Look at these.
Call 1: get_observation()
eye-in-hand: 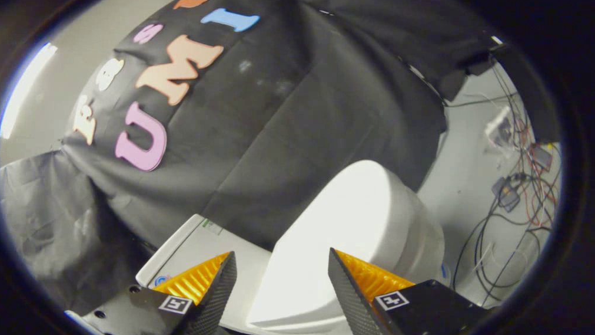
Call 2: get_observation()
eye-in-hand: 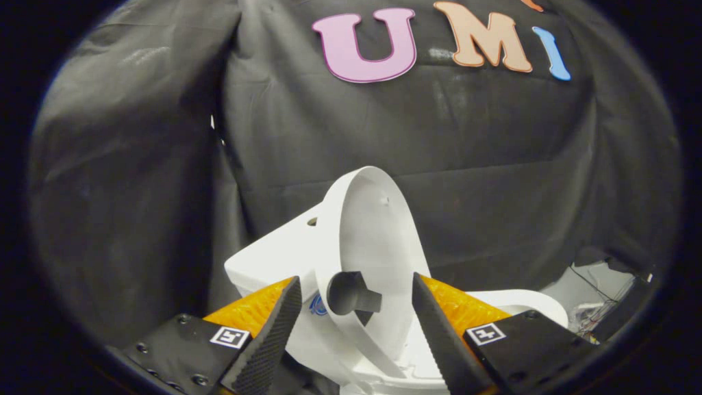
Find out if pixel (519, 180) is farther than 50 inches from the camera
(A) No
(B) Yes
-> A
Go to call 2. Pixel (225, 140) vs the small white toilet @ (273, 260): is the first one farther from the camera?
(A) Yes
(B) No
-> A
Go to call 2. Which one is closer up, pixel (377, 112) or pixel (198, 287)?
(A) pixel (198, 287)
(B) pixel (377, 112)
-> A
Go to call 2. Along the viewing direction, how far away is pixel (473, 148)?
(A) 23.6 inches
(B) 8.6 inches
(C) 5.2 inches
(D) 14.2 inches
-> A
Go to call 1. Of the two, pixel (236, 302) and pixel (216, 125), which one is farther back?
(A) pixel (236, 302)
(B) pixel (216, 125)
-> B
